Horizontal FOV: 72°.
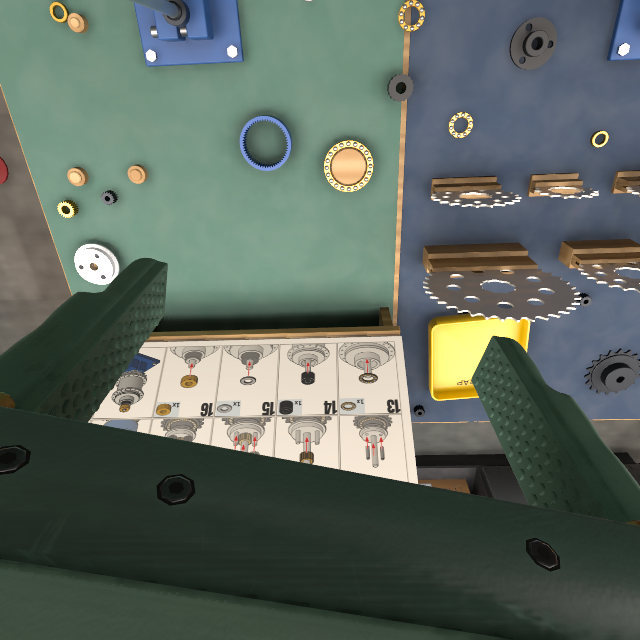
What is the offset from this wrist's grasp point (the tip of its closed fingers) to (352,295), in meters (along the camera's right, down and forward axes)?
(0.039, -0.033, 0.425)

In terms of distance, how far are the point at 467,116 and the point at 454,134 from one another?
0.069ft

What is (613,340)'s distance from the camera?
1.969 ft

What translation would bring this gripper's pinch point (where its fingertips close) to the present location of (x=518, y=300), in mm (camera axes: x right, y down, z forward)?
(186, -20, 270)

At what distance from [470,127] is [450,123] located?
0.072 feet

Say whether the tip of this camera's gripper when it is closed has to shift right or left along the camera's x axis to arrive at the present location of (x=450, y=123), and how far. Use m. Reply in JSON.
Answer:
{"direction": "right", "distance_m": 0.137}

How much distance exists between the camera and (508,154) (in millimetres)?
491

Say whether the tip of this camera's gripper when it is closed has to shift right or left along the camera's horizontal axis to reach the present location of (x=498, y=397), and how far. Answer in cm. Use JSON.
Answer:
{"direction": "right", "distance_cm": 5.3}

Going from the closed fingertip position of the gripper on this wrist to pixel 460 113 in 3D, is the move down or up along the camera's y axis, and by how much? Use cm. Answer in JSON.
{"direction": "up", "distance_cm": 22.0}

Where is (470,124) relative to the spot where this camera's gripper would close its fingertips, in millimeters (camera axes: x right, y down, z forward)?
(158, -210, 321)

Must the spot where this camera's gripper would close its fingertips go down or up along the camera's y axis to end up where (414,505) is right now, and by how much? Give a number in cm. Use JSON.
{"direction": "down", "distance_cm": 2.5}

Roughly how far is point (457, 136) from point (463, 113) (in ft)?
0.075

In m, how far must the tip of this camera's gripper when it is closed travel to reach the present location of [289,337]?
0.378

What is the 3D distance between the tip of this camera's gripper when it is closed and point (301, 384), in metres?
0.347

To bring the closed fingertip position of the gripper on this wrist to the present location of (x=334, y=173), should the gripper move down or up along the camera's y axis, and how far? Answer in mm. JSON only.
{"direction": "up", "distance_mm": 165}

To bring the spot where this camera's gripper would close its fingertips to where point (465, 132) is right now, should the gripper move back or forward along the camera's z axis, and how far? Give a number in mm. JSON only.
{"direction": "forward", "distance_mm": 324}

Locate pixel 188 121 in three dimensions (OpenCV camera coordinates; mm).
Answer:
(-143, -216, 482)

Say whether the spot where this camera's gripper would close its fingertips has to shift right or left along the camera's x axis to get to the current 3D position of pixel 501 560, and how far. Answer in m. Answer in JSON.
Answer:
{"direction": "right", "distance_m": 0.021}

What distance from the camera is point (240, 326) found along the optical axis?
604mm

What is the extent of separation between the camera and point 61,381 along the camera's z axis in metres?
0.087
